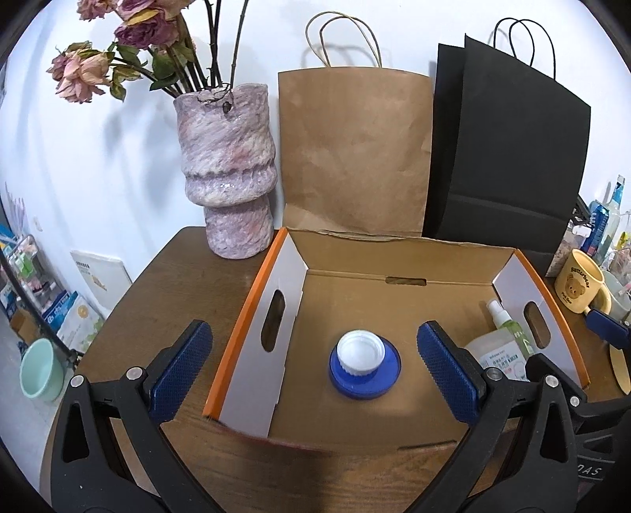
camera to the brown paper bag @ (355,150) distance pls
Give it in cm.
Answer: approx. 27.9 cm
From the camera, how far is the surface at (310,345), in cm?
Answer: approx. 22.9 cm
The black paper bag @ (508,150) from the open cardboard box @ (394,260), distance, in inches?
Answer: approx. 8.1 in
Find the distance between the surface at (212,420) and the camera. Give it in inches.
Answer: approx. 4.3 in
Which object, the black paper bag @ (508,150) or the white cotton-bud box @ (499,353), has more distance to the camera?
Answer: the black paper bag
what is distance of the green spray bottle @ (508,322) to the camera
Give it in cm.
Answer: approx. 20.3 cm
